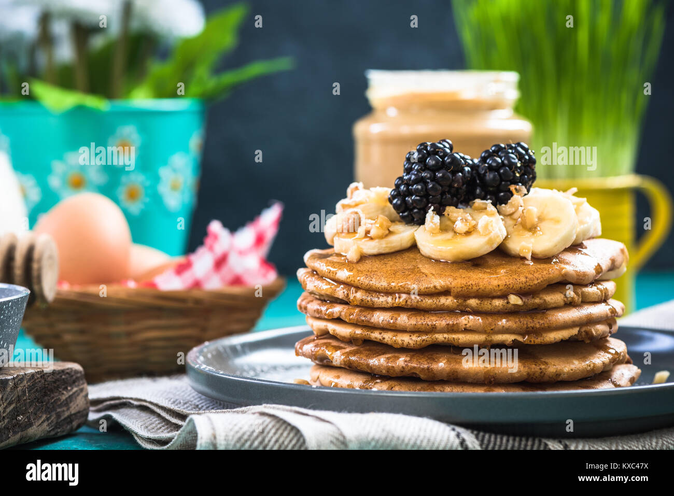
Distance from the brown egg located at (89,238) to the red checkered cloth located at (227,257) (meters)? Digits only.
0.065
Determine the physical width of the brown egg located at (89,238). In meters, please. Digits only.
0.045
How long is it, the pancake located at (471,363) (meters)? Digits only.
0.118
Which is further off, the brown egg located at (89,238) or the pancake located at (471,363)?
brown egg
